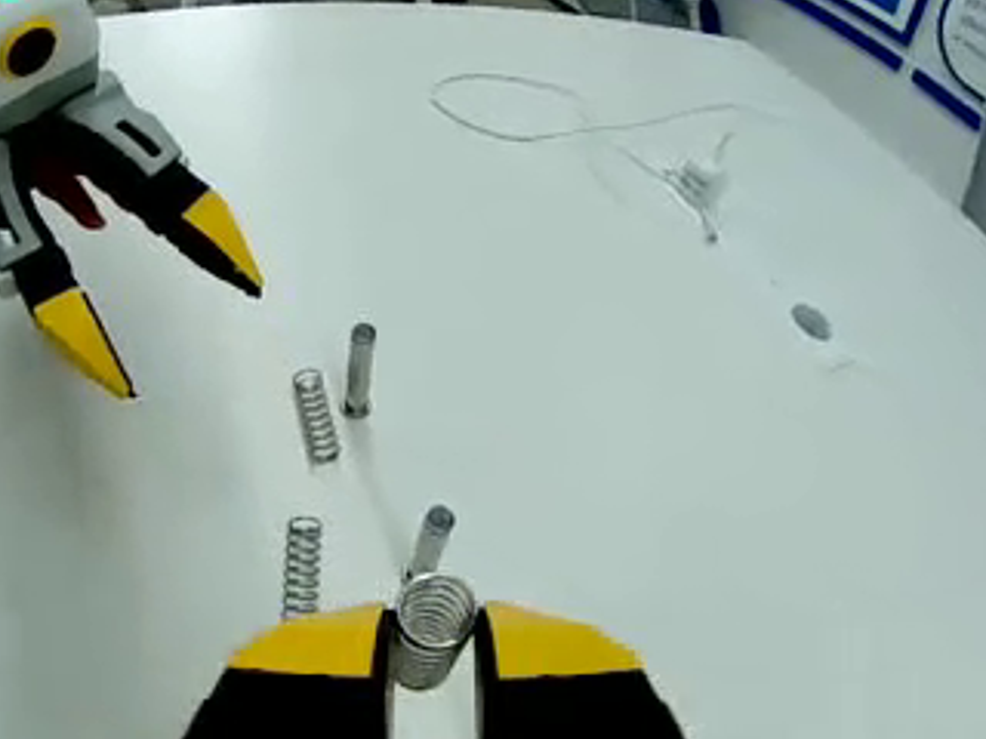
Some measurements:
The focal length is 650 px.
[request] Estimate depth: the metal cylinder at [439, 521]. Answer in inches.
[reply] 9.3 inches
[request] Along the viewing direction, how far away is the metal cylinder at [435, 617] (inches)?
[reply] 4.7 inches
